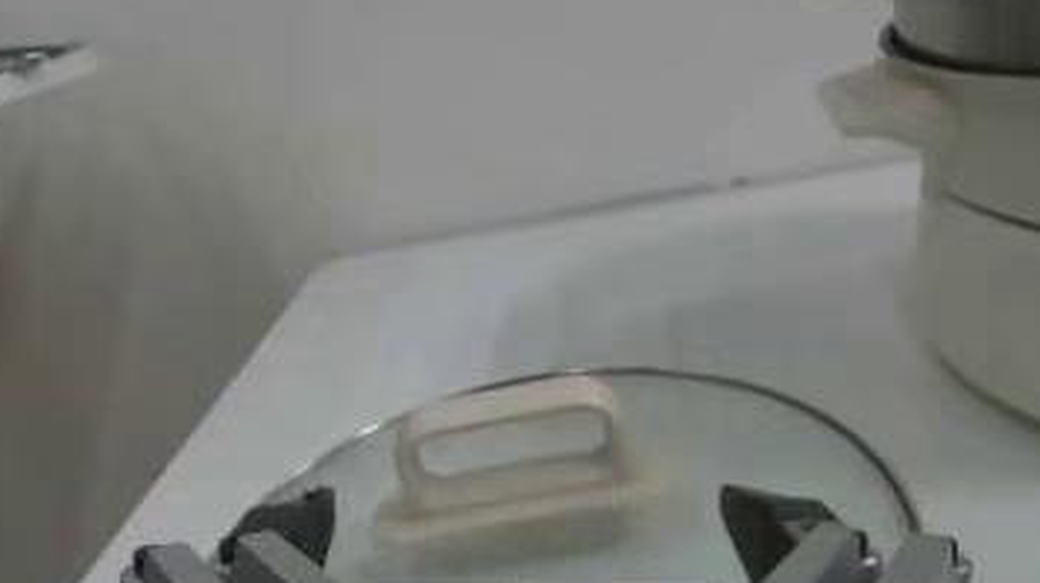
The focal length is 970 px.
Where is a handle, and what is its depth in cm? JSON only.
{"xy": [566, 394], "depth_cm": 35.5}
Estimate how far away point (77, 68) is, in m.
0.639
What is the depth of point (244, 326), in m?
0.849
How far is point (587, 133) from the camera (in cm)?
75.0
